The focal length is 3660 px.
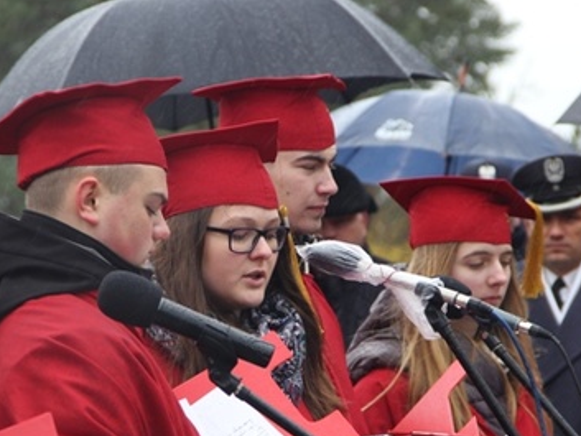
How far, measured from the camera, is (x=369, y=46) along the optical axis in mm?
14614

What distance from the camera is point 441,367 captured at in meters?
11.7

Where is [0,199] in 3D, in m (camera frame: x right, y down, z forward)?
(-3.59, -0.22, 45.27)

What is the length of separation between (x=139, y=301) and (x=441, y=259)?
220 inches

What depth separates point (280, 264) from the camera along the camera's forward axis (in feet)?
36.5

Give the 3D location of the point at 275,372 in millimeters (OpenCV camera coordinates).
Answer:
(-42, 441, 10419)

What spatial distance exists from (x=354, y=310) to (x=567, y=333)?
1.27m

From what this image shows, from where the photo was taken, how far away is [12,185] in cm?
4449

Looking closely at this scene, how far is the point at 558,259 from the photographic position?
16.7m

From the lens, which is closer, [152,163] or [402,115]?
[152,163]

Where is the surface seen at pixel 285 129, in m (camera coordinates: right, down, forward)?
(-0.02, -0.30, 12.29)

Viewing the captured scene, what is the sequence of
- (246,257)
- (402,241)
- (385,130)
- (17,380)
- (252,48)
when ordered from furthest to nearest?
(402,241), (385,130), (252,48), (246,257), (17,380)

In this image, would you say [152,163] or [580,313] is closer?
[152,163]

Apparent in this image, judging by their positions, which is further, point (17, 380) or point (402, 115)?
point (402, 115)

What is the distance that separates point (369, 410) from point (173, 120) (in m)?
4.54

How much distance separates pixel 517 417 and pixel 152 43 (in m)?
2.74

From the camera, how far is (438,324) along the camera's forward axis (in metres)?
8.89

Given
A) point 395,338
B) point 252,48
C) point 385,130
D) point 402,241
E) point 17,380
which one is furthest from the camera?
point 402,241

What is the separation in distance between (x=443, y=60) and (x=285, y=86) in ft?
109

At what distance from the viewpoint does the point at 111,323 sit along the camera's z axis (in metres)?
8.13

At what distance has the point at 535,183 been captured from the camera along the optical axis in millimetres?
17238

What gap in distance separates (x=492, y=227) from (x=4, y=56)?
29603 mm

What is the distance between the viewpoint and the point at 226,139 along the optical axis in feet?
34.9
